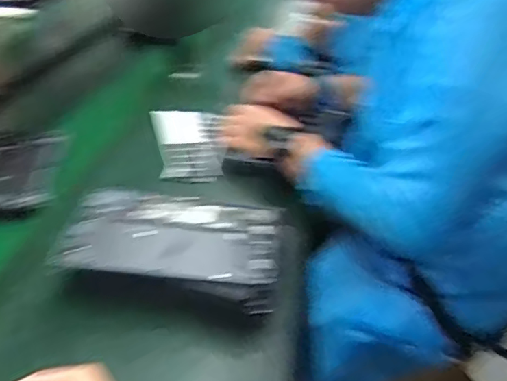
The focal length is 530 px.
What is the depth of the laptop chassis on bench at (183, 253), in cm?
71.2
